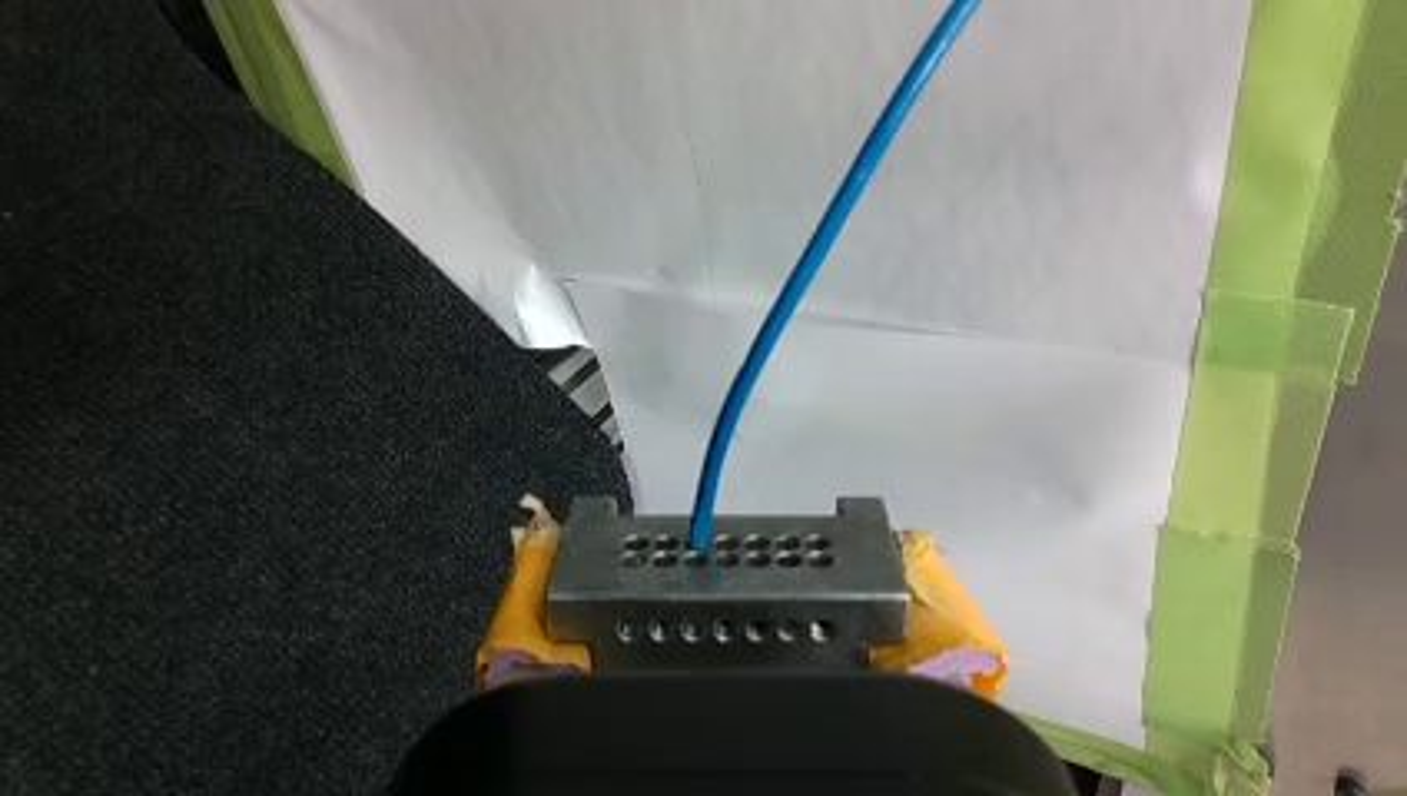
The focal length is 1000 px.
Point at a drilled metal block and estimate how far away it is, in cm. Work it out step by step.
Location: (784, 601)
Edge pixels: (552, 583), (904, 583)
Size in pixels = 904 - 552 = 352 px
Real size ≈ 4.1 cm
Distance = focal length · real size / size in pixels = 1000 · 4.1 / 352 = 11.6 cm
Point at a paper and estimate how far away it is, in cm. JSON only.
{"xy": [1010, 439], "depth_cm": 36.4}
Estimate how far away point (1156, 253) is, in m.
0.298
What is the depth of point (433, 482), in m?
0.439
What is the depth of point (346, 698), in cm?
38.9
